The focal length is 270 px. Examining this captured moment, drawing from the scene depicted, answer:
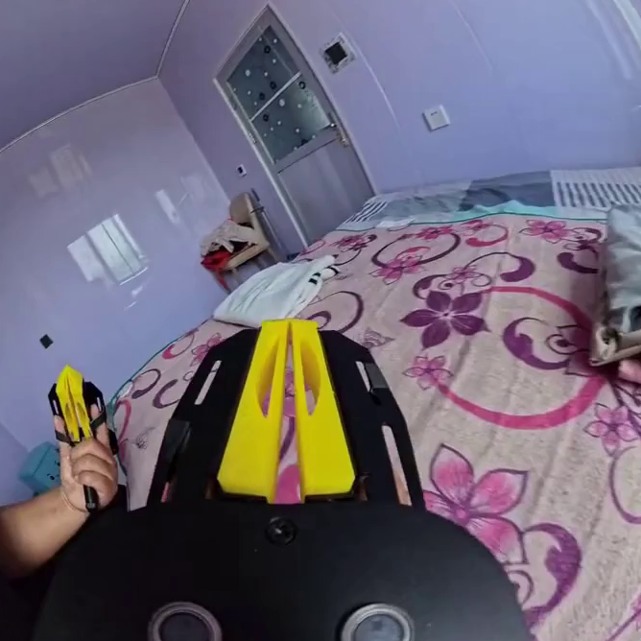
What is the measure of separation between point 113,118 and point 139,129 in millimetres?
341

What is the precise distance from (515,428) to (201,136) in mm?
3266

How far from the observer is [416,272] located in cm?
64.4

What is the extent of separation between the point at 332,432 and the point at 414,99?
164.7 centimetres

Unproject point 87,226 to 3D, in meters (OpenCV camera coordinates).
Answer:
(-2.236, -0.942, 1.928)

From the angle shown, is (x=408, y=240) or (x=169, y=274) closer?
(x=408, y=240)

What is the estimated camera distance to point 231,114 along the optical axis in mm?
1904

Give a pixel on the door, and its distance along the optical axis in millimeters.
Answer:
(289, 113), 1646 millimeters

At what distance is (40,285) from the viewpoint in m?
1.686

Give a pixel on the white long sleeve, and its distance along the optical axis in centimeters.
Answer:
[276,290], 85.7 centimeters

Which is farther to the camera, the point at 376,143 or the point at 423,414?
the point at 376,143

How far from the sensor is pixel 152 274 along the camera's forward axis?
7.774 feet

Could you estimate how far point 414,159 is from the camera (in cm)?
134.9

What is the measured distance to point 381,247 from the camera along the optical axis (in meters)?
0.885

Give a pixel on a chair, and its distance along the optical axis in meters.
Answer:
(243, 209), 2.475 meters

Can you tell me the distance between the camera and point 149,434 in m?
0.493

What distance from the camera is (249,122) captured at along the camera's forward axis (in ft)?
6.251

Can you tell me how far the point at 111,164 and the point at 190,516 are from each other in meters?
3.277

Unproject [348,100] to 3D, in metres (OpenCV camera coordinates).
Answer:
(0.211, -1.306, 1.320)

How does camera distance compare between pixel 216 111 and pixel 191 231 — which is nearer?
pixel 216 111

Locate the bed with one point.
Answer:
(554, 391)
